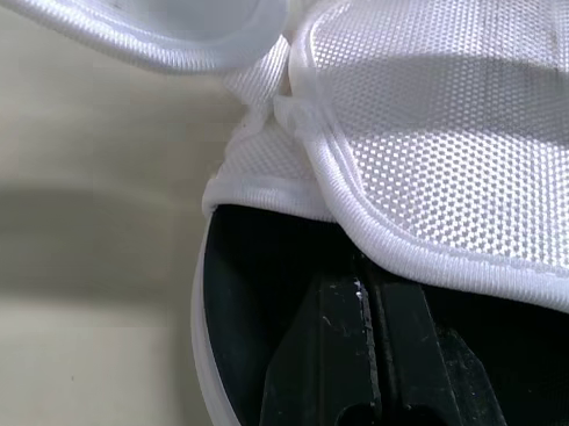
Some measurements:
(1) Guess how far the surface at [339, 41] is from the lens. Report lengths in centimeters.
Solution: approx. 10.4 centimeters
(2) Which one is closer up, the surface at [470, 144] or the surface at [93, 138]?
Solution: the surface at [470, 144]
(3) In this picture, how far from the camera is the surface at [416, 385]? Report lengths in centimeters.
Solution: approx. 5.7 centimeters
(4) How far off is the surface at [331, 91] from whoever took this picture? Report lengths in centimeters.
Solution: approx. 9.6 centimeters
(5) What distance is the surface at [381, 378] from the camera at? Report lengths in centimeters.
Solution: approx. 5.8 centimeters
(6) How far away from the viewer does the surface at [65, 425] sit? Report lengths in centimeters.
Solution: approx. 9.5 centimeters
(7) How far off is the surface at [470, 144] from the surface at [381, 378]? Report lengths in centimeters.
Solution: approx. 4.9 centimeters
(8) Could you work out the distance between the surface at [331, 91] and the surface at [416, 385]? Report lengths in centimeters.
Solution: approx. 6.2 centimeters
